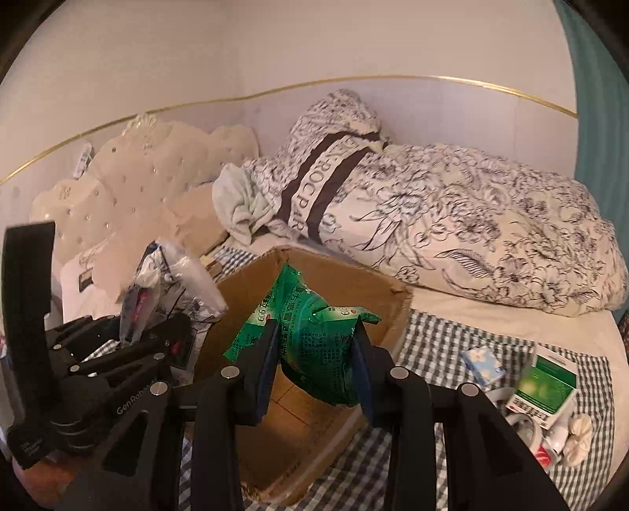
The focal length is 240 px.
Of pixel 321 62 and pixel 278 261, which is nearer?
pixel 278 261

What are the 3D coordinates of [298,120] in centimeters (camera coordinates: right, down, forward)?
(-5.8, -55.2, 81.9)

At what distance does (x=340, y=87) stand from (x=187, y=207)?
1.038 meters

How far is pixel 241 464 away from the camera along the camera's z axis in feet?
0.720

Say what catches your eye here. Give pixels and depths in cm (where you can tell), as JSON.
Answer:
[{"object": "green-and-white medicine box", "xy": [545, 387]}, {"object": "crinkled green sachet pack", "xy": [311, 346], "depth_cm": 11.0}, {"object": "blue tissue packet", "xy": [484, 364], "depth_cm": 29.7}]

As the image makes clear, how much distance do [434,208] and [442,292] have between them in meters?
0.184

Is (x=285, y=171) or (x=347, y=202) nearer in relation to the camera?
(x=347, y=202)

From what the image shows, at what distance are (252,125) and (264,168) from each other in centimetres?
122.3

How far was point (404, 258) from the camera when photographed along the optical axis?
479mm

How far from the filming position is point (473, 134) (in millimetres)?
823

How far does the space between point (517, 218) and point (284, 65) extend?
1.550 meters

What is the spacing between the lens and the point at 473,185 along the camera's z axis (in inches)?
20.37

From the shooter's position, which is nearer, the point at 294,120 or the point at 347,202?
the point at 347,202

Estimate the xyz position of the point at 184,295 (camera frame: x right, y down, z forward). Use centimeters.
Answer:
(-9.9, 2.4, 16.6)

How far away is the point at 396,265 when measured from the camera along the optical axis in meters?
0.493

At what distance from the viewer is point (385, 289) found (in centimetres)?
30.3

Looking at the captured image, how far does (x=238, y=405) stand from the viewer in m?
0.064

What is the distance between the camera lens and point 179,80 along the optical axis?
1034 millimetres
